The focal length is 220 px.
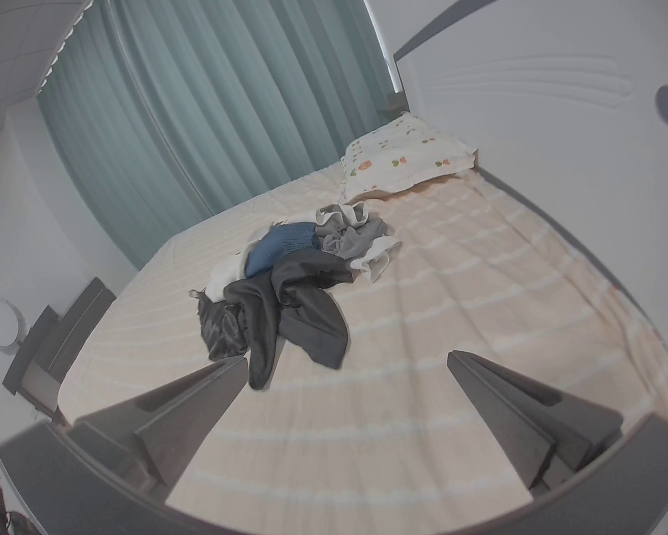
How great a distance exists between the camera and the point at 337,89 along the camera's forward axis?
3.829ft

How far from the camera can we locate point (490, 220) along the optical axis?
0.392 m

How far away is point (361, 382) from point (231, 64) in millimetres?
1795

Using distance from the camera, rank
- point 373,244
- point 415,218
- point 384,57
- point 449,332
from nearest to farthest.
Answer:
point 449,332 → point 373,244 → point 415,218 → point 384,57

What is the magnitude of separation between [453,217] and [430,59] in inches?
21.26

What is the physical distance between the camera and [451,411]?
209mm

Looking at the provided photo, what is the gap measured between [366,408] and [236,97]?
1.753 meters

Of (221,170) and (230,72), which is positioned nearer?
(230,72)

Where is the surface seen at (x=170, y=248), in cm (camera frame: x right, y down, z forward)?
(-115.8, -11.5, 133.1)

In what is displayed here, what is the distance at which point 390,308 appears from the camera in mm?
354

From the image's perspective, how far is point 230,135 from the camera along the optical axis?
4.382 feet

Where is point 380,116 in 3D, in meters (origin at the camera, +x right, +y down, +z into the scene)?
(0.320, -1.046, 1.298)

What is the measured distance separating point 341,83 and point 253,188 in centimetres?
101.5

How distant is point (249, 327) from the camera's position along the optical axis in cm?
37.2

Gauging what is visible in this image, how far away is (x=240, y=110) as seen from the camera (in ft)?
4.002

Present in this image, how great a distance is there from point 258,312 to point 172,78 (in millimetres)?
1865

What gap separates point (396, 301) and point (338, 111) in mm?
1430

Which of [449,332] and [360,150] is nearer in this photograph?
[449,332]

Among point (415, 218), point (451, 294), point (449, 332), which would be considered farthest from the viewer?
point (415, 218)

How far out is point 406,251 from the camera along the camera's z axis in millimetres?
433

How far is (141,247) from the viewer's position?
2.050 m

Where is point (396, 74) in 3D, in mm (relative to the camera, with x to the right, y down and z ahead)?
(370, -1140, 983)
